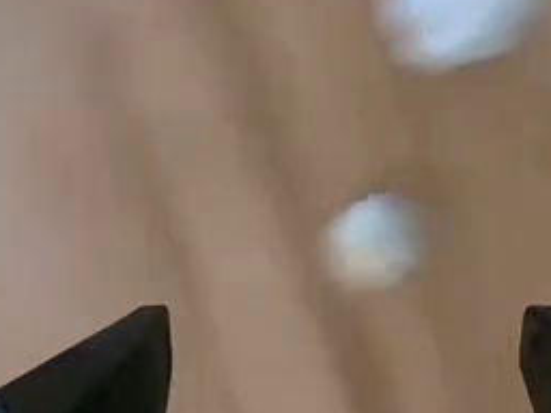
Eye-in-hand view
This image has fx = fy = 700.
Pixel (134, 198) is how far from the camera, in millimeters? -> Approx. 276mm
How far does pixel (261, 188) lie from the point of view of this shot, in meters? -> Approx. 0.284m
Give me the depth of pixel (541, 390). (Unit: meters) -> Approx. 0.102m
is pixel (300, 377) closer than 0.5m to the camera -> Yes
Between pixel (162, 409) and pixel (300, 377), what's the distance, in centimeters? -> Approx. 20.6cm
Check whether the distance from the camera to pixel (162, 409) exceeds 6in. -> No
